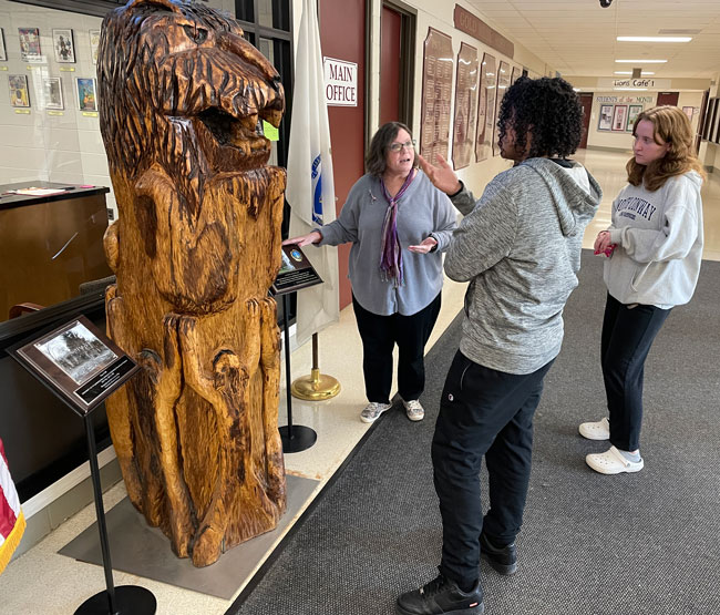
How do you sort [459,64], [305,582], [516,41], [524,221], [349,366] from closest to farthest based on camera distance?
[524,221] < [305,582] < [349,366] < [459,64] < [516,41]

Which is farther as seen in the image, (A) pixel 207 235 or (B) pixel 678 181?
(B) pixel 678 181

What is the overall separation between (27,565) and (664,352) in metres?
3.78

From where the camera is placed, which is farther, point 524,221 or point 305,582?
point 305,582

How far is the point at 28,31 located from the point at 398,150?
1.50 m

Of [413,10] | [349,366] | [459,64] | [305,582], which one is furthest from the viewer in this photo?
[459,64]

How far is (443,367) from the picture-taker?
3611 mm

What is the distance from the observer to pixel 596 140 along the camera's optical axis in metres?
24.8

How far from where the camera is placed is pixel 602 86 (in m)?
19.3

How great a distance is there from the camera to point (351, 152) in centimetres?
438

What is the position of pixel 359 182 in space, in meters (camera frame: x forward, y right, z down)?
(2.72, 0.00, -0.58)

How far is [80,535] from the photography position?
215 cm

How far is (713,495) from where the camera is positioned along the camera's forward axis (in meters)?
2.47

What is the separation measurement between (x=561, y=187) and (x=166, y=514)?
172 centimetres

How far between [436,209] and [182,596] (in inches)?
72.0

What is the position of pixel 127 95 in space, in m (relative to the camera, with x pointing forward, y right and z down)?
(1.64, -0.65, -0.59)

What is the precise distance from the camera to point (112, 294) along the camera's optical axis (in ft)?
6.58

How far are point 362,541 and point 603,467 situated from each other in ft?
3.82

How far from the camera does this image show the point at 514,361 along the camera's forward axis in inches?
62.5

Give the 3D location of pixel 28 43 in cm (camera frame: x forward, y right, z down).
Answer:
(227, -128, -102)

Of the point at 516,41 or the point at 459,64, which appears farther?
the point at 516,41

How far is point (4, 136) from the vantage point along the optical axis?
2350mm

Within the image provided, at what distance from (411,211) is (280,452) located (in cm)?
118
